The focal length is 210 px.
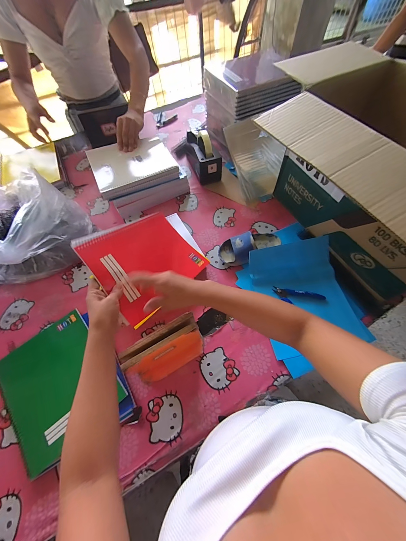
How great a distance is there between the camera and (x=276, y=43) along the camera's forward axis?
1458 mm

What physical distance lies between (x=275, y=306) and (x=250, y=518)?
252 millimetres

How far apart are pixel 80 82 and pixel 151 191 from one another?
25.06 inches

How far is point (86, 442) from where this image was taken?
0.293 metres

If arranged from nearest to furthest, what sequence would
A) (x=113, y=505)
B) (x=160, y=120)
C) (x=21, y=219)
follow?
(x=113, y=505) < (x=21, y=219) < (x=160, y=120)

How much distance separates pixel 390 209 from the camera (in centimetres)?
31.2

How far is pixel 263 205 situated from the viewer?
70.3cm

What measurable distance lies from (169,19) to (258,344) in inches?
72.86

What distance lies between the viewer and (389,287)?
1.579 feet

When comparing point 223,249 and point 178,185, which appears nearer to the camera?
point 223,249

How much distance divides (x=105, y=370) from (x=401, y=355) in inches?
62.54

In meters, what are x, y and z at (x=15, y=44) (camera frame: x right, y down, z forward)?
(-0.694, -0.836, 0.786)

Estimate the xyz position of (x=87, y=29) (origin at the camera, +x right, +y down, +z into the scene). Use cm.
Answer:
(-41.5, -86.7, 76.4)

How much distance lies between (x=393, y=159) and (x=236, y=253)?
13.53 inches

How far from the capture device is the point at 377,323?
4.384 feet

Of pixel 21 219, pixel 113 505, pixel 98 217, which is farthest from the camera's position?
pixel 98 217

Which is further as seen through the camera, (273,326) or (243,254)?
(243,254)

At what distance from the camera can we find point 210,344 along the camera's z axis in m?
0.497

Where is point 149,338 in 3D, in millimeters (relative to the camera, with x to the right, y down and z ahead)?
(-102, 130, 403)

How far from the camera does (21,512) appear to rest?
37.6 centimetres

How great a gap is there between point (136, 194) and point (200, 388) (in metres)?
0.584

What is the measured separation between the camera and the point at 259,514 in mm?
184

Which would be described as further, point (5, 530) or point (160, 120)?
point (160, 120)
